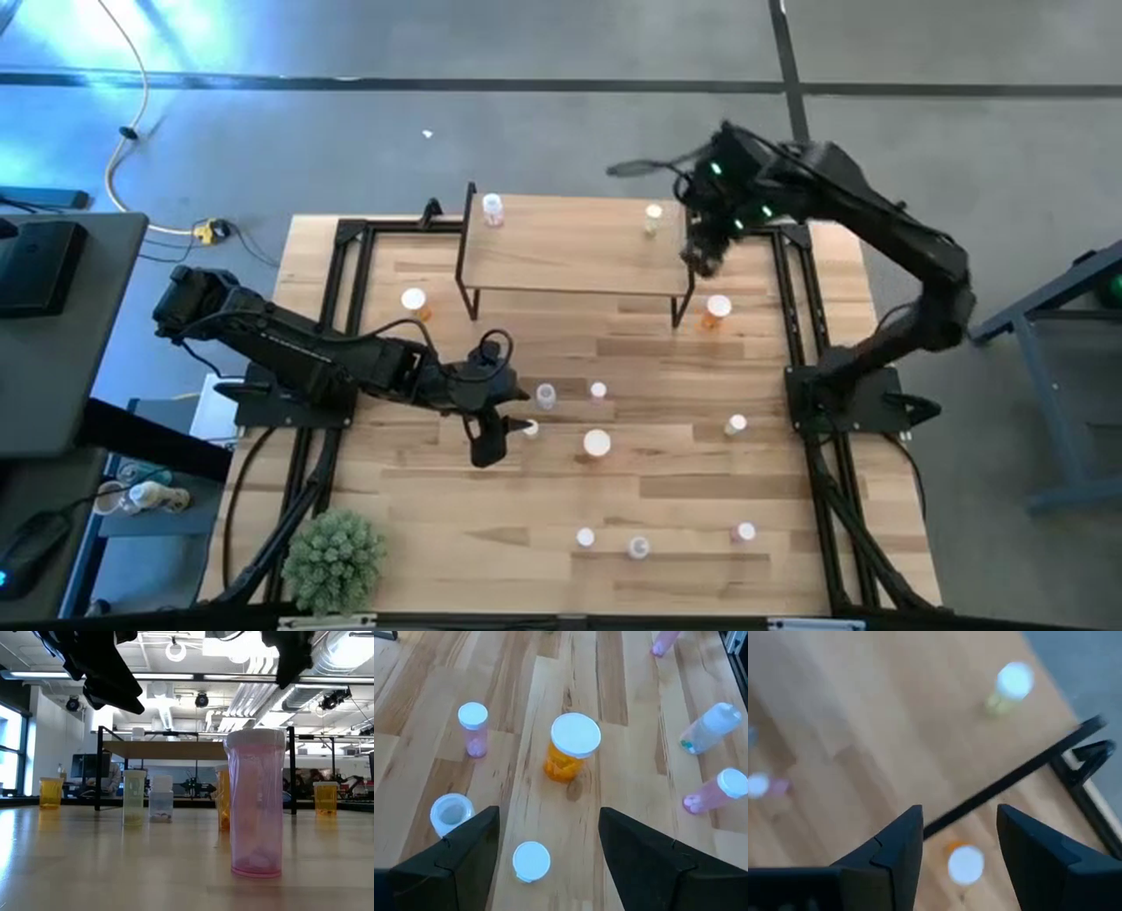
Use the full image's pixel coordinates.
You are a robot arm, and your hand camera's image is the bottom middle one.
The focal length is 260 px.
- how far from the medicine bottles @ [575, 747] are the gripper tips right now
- 12.5 centimeters, roughly.
